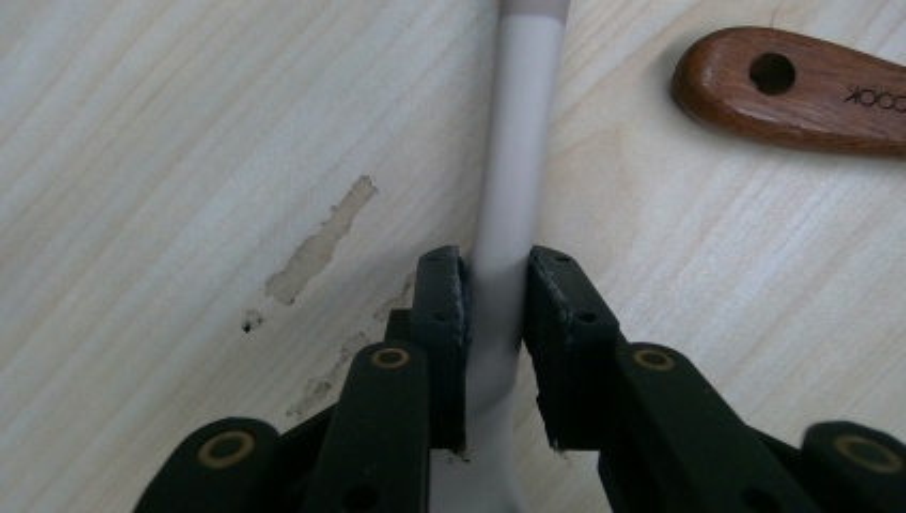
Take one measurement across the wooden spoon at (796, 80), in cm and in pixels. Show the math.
Actual size ≈ 2.2 cm
Endpoints: (782, 143), (807, 37)
Size in the image = √((807 - 782)² + (143 - 37)²) = 109 px
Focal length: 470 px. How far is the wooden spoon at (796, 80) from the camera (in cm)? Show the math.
Distance from the camera = focal length · actual size / size in the image = 470 · 2.2 / 109 = 9.5 cm
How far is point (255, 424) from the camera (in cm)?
6.1
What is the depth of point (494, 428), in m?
0.095
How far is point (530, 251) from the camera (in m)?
0.092
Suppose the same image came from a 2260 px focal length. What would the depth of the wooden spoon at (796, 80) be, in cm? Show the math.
Distance from the camera = focal length · actual size / size in the image = 2260 · 2.2 / 109 = 45.6 cm
